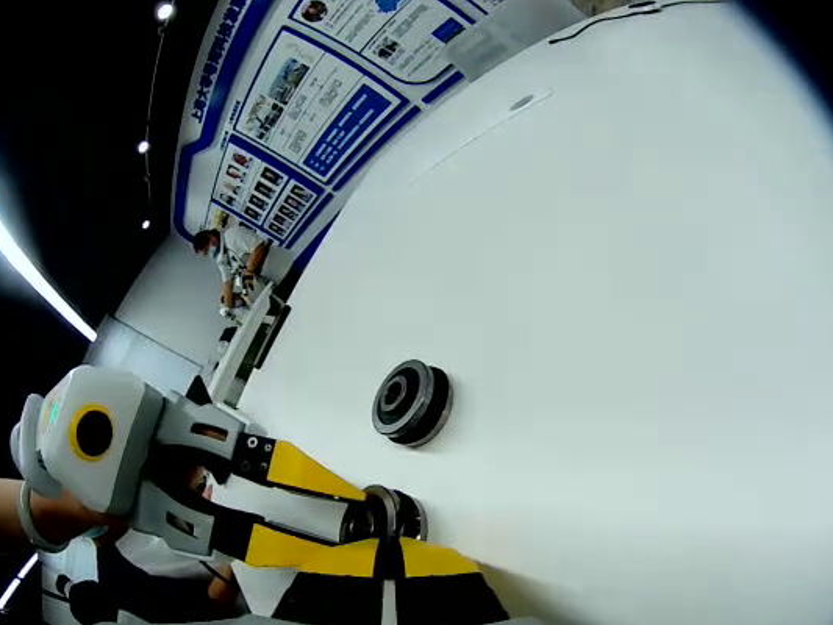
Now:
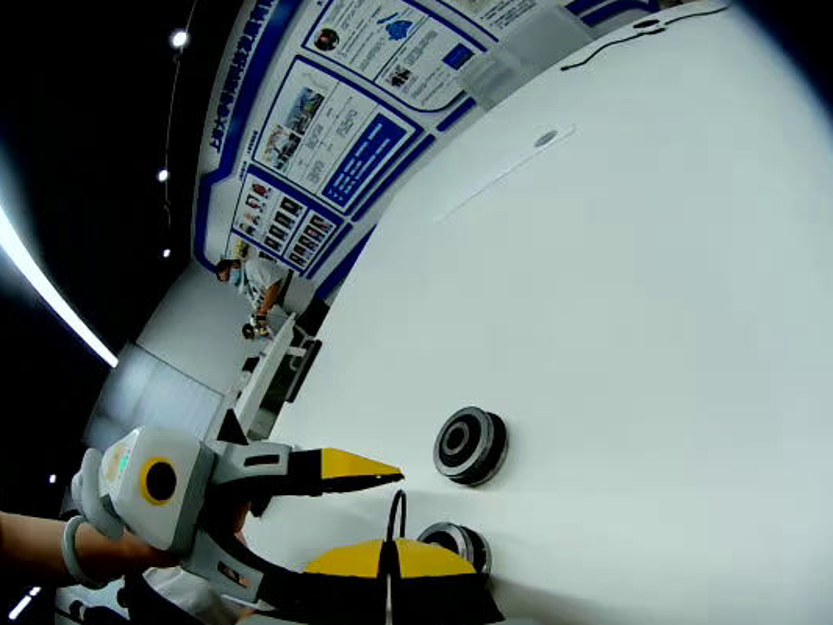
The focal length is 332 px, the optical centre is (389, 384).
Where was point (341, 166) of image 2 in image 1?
[323, 136]
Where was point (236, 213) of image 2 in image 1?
[217, 183]
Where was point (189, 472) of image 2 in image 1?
[130, 423]
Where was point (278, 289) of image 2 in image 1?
[257, 259]
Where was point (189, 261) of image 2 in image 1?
[169, 232]
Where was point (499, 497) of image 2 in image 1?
[437, 459]
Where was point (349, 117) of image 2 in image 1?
[333, 88]
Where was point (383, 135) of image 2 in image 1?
[367, 105]
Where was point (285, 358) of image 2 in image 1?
[261, 327]
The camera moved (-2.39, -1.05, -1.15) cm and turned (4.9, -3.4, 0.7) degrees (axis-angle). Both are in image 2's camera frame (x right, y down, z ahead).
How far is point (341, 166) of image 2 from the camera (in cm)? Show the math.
Same point in image 1: (323, 136)
Lens distortion: too large to triangulate
Depth by eye ≈ 214.3 cm
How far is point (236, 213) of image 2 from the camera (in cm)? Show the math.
Same point in image 1: (217, 183)
Lens distortion: too large to triangulate
Depth by eye ≈ 287.7 cm
